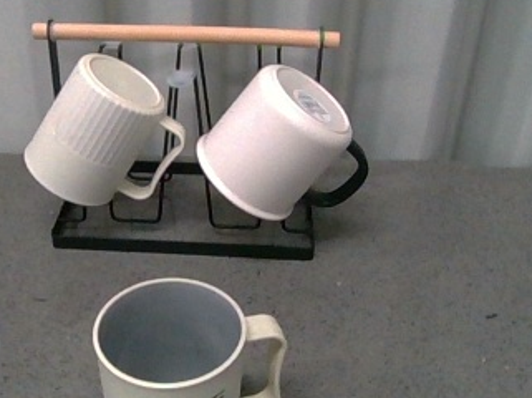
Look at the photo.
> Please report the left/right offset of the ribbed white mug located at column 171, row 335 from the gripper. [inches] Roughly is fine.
left by 1 in
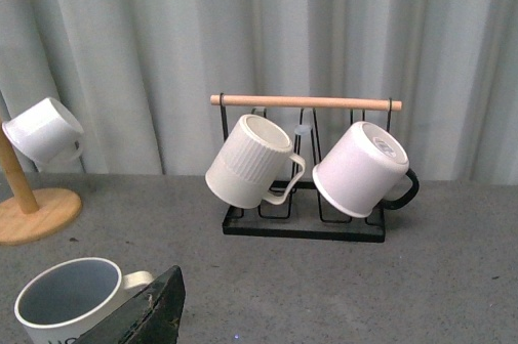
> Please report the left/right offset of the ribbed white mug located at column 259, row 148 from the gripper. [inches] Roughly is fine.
left by 3 in
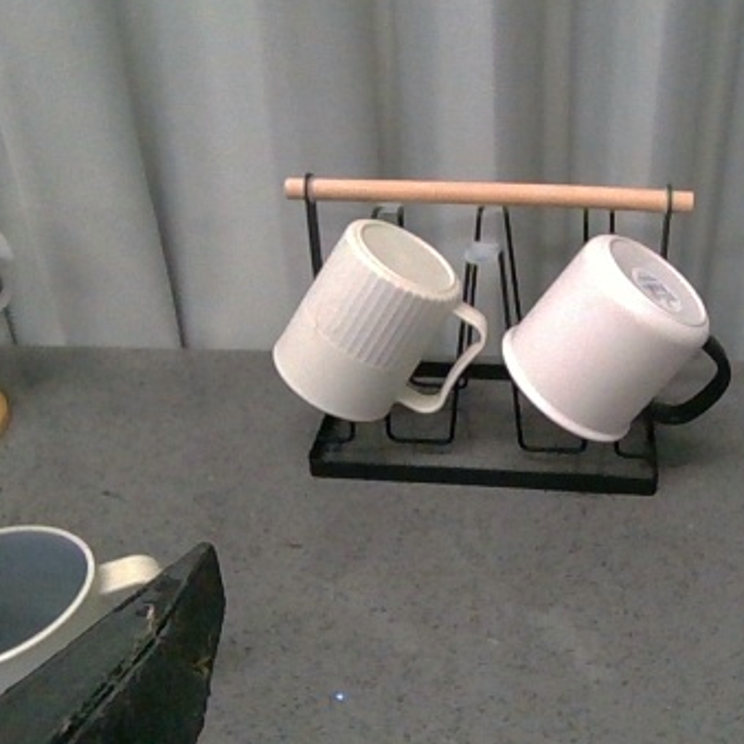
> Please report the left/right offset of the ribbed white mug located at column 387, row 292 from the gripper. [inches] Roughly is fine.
left by 3 in
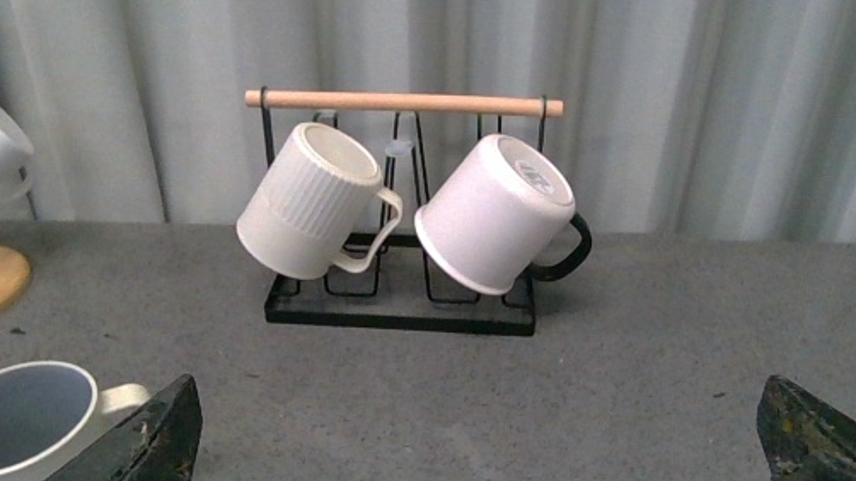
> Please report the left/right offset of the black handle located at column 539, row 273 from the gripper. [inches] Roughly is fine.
right by 4 in
